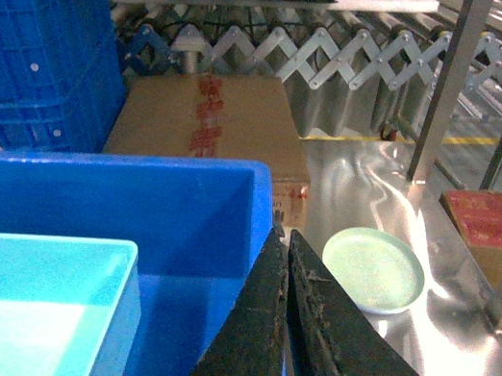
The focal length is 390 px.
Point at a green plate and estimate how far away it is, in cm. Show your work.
Pixel: (374, 270)
Opposite edges: (345, 230), (408, 306)
Size in the image = √((408 − 345)² + (306 − 230)²) = 99 px
Actual size ≈ 18.1 cm
Distance from the camera = focal length × actual size ÷ size in the image = 390 × 18.1 ÷ 99 = 71.3 cm
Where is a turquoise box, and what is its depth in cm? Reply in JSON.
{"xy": [20, 299], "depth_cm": 44.0}
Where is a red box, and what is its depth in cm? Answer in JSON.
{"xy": [495, 218], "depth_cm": 92.8}
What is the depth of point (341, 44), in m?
1.008
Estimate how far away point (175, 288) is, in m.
0.466
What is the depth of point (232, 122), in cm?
82.3
